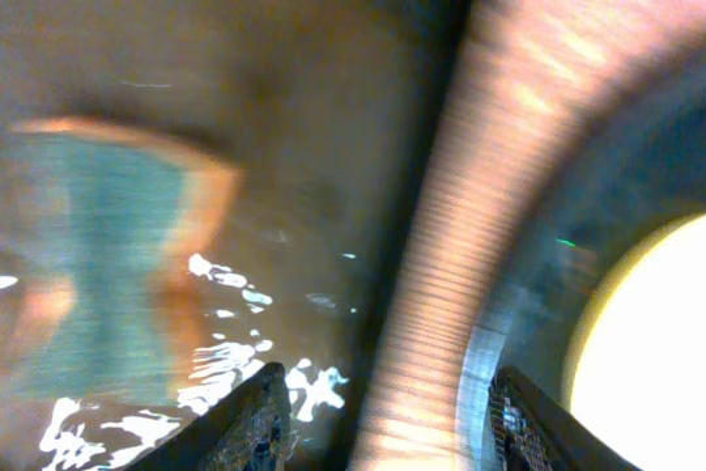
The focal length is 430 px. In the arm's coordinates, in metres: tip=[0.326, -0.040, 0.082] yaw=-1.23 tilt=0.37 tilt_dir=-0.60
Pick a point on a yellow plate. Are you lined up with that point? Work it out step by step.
Yellow plate: pixel (688, 342)
Where the gripper would land: (323, 266)
Gap right in the picture ≈ 0.216 m
Gap up in the picture ≈ -0.063 m
Picture right, in the arm's axes = (cos(yaw), sin(yaw)) = (cos(-1.23), sin(-1.23)) = (0.334, -0.942)
Picture up, in the arm's axes = (-sin(yaw), cos(yaw)) = (0.942, 0.334)
Move = gap right * picture right + gap up * picture up = 0.216 * (0.334, -0.942) + (-0.063) * (0.942, 0.334) = (0.013, -0.225) m
Goal = tip + move = (0.326, -0.040) + (0.013, -0.225) = (0.339, -0.265) m
Length of the move = sqrt(0.013^2 + (-0.225)^2) = 0.225 m
Lined up (within 0.02 m)? 0.225 >= 0.02, so no
